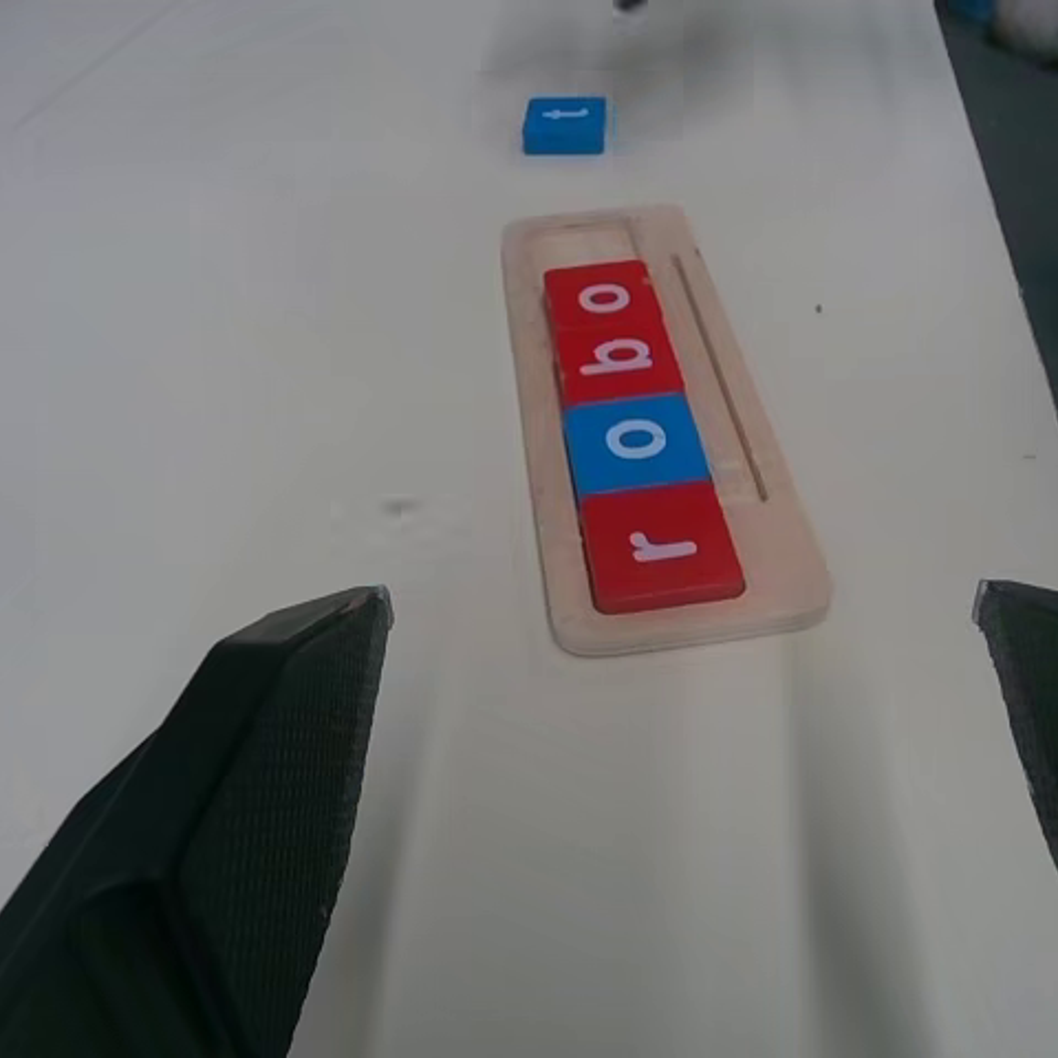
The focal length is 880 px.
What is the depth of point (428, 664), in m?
0.183
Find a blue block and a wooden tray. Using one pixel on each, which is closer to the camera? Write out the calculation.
Blue block: at (640, 441), depth ≈ 21.4 cm
Wooden tray: at (785, 574), depth ≈ 19.3 cm
Compare the depths: 19.3 < 21.4
Closer to the camera: wooden tray
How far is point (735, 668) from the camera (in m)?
0.181
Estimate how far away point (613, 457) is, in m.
0.211
